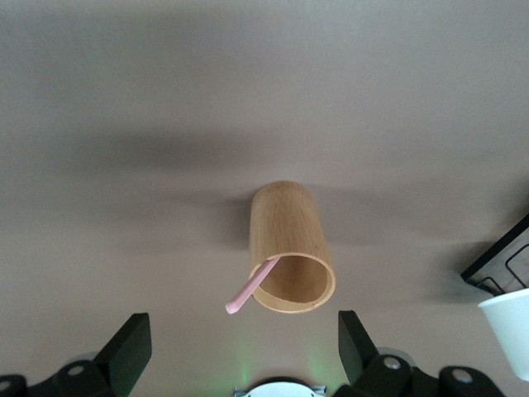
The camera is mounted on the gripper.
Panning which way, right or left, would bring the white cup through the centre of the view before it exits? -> right
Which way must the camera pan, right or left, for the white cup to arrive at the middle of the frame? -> right
